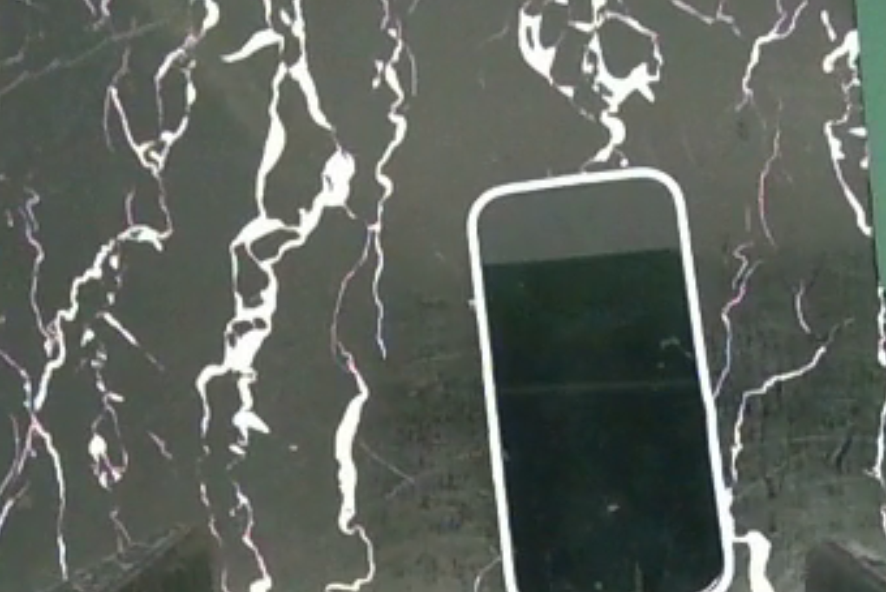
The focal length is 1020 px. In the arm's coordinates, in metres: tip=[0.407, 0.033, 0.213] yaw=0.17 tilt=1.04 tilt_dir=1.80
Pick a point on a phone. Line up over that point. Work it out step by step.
Phone: pixel (613, 502)
Where the gripper would land: (570, 576)
Error right in the picture ≈ 0.014 m
Error up in the picture ≈ 0.024 m
Picture right, in the arm's axes = (cos(yaw), sin(yaw)) = (cos(0.17), sin(0.17)) = (0.986, 0.169)
Picture up, in the arm's axes = (-sin(yaw), cos(yaw)) = (-0.169, 0.986)
Move = error right × picture right + error up × picture up = 0.014 × (0.986, 0.169) + 0.024 × (-0.169, 0.986) = (0.010, 0.026) m
Goal = tip + move = (0.407, 0.033) + (0.010, 0.026) = (0.417, 0.059) m
Length of the move = √(0.010² + 0.026²) = 0.028 m
Already lined up (within 0.02 m)? 0.028 ≥ 0.02, so no
